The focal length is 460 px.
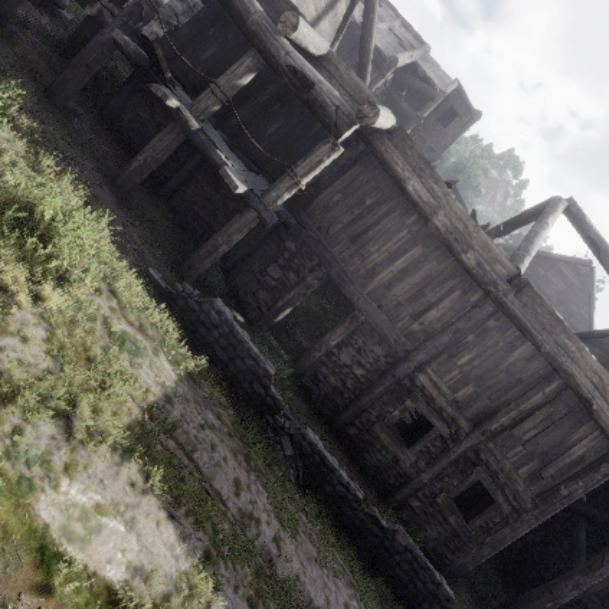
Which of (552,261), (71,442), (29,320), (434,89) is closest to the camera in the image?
(71,442)

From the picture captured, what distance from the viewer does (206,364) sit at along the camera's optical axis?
7.72 metres

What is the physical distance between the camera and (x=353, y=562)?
25.6ft

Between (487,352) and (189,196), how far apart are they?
8275 mm

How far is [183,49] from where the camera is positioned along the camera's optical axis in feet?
37.4

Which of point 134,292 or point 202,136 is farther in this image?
point 202,136

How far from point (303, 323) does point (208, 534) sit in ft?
34.8

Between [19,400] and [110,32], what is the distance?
8.31 meters

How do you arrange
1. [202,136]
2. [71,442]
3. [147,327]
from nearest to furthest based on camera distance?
[71,442] → [147,327] → [202,136]

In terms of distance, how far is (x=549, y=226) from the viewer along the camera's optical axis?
1383cm

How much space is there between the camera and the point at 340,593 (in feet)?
22.8

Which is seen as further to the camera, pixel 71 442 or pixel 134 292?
pixel 134 292

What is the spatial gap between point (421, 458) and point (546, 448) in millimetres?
2876

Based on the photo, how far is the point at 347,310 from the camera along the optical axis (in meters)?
20.7

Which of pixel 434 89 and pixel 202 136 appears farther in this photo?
pixel 434 89

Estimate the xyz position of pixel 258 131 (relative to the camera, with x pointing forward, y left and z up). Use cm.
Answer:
(1145, 118, 415)

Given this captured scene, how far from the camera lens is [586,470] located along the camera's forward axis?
11612mm

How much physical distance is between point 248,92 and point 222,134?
64.4 inches

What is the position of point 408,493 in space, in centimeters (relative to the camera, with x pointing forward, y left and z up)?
(1194, -261, -488)

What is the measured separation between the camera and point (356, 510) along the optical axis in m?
8.82

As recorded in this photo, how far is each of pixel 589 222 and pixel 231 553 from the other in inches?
584

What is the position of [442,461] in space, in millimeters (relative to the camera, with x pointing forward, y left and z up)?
(11810, -3403, -3974)

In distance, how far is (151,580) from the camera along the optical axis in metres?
4.13
